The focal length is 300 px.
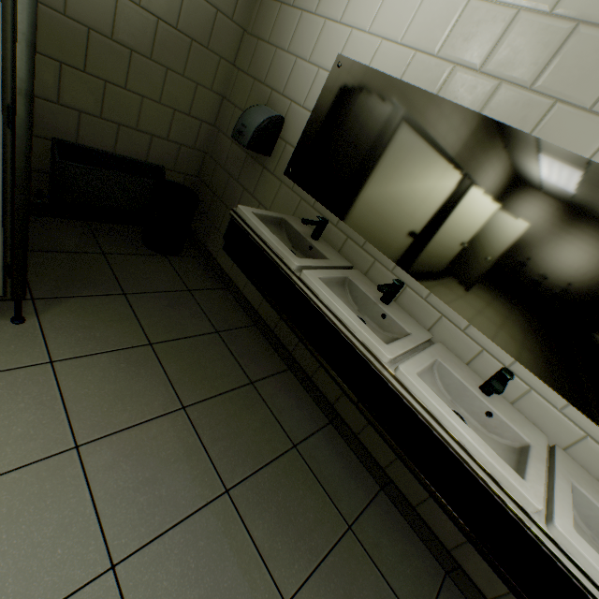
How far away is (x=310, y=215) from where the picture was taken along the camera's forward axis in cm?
214

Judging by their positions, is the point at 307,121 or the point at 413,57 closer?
the point at 413,57

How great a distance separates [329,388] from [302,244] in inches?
40.7

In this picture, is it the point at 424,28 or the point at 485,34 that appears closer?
the point at 485,34

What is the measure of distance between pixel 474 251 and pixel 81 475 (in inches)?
80.6

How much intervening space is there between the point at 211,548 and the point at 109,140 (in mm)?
2767

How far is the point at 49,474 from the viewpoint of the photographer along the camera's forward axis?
1.21 metres

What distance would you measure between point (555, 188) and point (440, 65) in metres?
0.85

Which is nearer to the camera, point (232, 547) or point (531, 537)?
point (531, 537)

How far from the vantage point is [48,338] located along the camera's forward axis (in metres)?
1.64

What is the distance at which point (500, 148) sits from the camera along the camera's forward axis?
1.39 m

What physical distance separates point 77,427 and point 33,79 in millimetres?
1414

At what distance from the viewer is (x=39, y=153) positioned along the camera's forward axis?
214 cm

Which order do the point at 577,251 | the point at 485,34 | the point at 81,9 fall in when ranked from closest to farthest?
the point at 577,251 → the point at 485,34 → the point at 81,9

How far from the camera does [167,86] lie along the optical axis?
2334 millimetres

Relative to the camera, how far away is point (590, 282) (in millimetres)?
1229

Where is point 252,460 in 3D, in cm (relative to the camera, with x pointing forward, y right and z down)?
(165, -26, 89)

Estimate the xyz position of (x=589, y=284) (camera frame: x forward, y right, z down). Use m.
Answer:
(1.23, 1.19, -0.06)

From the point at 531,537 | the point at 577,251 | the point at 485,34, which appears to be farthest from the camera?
the point at 485,34

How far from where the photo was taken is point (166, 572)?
45.4 inches

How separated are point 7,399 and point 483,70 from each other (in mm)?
2658

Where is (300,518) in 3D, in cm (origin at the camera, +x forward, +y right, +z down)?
(154, 1, 113)

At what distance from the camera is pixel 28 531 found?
1068 mm
